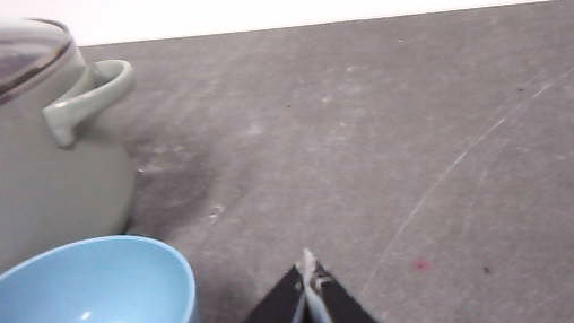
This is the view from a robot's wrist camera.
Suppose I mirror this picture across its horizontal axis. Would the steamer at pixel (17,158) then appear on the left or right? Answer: Left.
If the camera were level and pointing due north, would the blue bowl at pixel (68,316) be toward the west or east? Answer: West.
